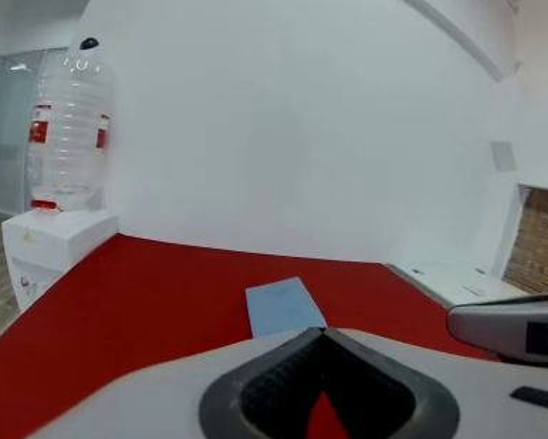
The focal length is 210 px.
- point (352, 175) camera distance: 861 millimeters
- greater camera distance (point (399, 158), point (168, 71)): point (399, 158)
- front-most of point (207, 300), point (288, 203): point (207, 300)
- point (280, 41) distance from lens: 705 millimeters
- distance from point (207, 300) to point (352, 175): 721 millimeters
